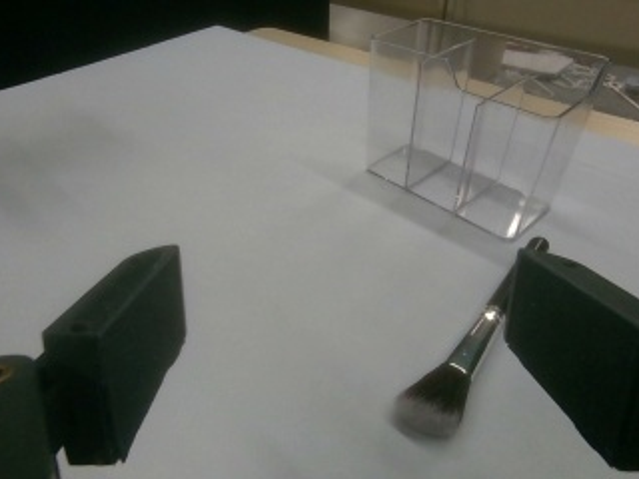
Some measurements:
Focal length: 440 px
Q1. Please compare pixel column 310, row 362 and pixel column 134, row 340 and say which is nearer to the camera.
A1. pixel column 134, row 340

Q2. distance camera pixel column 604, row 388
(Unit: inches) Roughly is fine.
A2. around 3 in

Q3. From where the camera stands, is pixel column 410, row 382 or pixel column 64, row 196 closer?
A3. pixel column 410, row 382

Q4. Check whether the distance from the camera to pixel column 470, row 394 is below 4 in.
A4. no

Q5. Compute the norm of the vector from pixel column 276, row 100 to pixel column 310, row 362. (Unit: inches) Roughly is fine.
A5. around 11 in

